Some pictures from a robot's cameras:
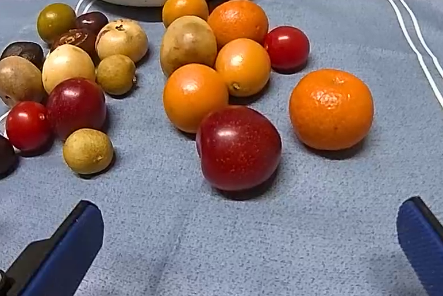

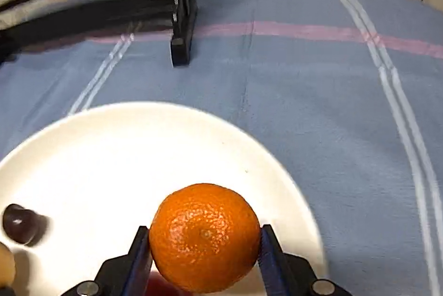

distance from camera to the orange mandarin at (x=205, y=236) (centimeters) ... 11
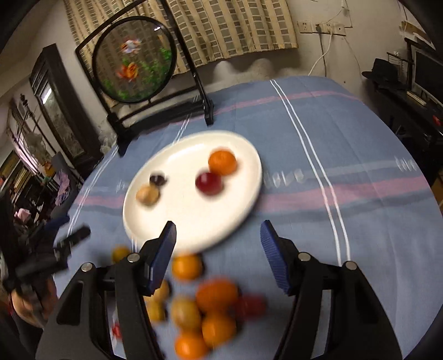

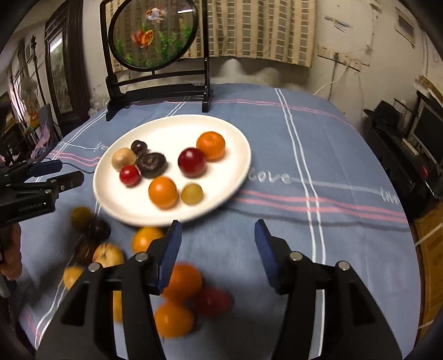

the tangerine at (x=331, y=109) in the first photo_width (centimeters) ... 4
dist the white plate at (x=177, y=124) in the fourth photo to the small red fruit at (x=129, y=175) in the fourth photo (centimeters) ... 16
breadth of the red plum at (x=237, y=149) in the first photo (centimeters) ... 4
